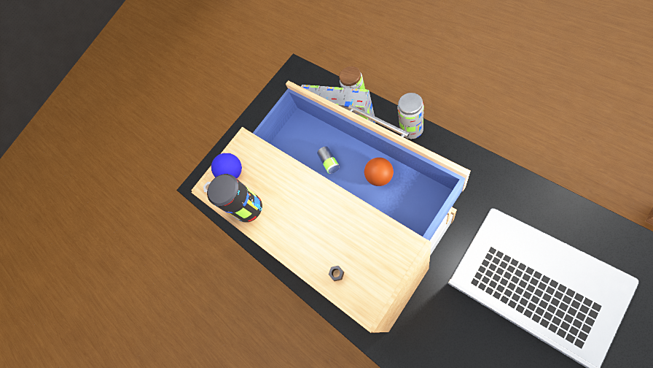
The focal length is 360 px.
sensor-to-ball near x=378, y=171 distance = 0.794 metres
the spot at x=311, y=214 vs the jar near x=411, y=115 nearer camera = The spot at x=311, y=214
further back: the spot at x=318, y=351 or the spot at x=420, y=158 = The spot at x=318, y=351
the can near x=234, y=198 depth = 0.676 metres
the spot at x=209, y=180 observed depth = 0.848 metres
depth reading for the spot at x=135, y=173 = 2.411 metres
